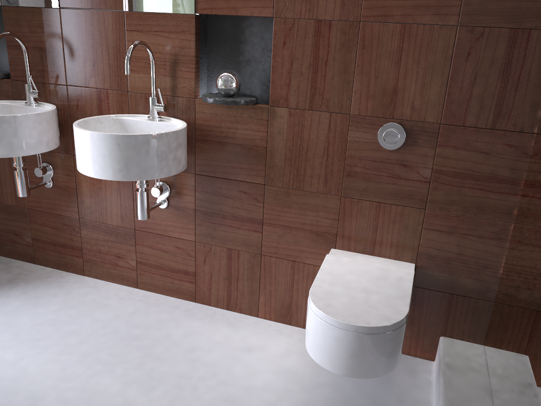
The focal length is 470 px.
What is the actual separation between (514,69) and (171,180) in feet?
4.50

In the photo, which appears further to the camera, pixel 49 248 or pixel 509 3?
pixel 49 248

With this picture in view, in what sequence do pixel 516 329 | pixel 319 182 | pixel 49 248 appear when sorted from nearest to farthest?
1. pixel 516 329
2. pixel 319 182
3. pixel 49 248

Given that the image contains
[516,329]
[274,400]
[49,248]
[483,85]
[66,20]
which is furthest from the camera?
[49,248]

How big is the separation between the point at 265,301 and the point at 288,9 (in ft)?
3.96

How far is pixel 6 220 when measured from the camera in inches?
96.7

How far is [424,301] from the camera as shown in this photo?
1.83m

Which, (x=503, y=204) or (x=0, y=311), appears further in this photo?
(x=0, y=311)

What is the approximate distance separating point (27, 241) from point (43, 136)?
0.78m

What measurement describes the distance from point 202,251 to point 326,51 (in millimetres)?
1018

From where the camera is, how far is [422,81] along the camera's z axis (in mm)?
1600

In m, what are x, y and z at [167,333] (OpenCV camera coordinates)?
(-0.44, 0.55, 1.99)

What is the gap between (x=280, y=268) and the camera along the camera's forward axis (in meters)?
2.01

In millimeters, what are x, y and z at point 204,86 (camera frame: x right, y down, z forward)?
(-279, -487, 1969)

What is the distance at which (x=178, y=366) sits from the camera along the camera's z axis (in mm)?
1794

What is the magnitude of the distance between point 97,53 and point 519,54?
1.60 metres

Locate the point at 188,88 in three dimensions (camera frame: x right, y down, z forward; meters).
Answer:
(-0.33, -0.46, 1.89)

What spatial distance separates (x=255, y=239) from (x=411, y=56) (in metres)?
0.94

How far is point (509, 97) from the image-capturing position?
5.00ft

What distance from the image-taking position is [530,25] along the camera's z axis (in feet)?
4.75

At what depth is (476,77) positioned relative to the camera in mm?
1538

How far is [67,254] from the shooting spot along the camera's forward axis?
2.39 m

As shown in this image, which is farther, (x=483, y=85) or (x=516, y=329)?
(x=483, y=85)
